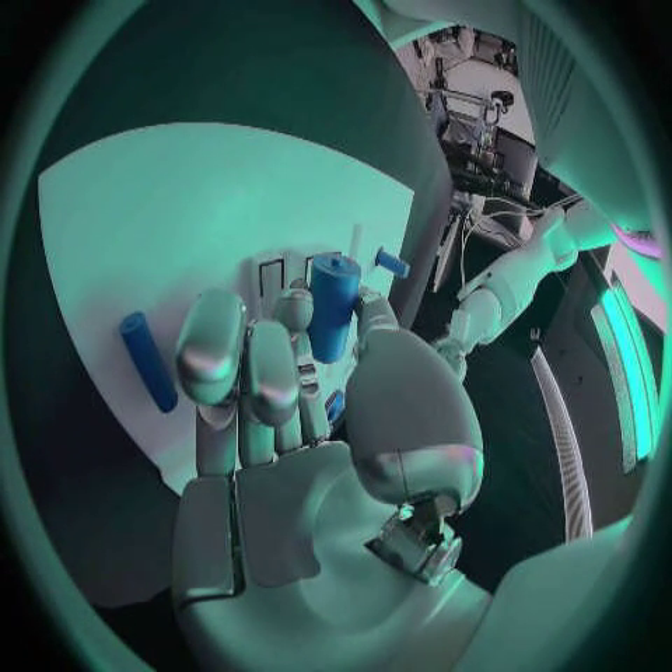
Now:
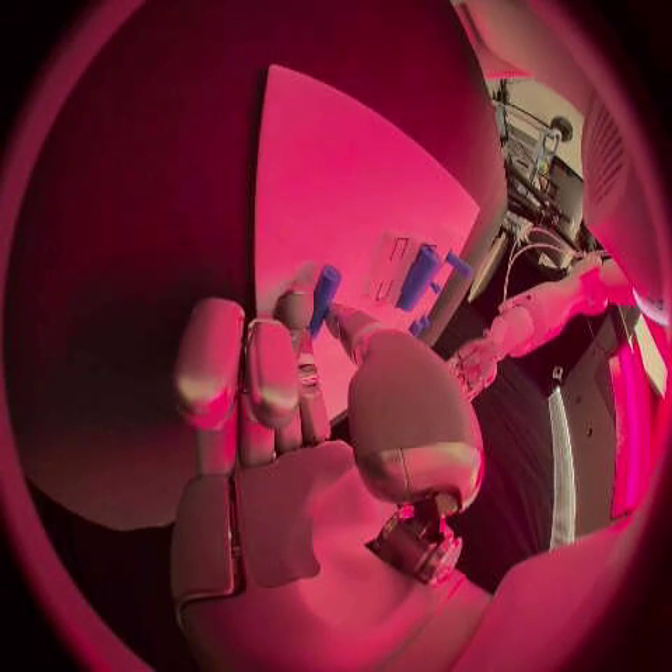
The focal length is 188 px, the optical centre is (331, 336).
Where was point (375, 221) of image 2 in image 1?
[225, 256]
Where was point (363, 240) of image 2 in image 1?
[213, 286]
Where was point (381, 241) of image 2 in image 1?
[247, 276]
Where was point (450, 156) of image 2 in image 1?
[340, 133]
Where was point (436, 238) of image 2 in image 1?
[350, 242]
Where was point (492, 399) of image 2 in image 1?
[473, 382]
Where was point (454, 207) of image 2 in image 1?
[369, 198]
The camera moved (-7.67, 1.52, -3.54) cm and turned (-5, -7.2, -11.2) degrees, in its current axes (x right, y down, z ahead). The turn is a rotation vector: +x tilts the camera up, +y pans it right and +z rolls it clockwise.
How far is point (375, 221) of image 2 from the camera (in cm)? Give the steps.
Same point in image 1: (225, 256)
Lens distortion: too large to triangulate
Estimated depth ≈ 13.6 cm
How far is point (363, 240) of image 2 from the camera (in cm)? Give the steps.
Same point in image 1: (213, 286)
Lens distortion: too large to triangulate
Estimated depth ≈ 14.0 cm
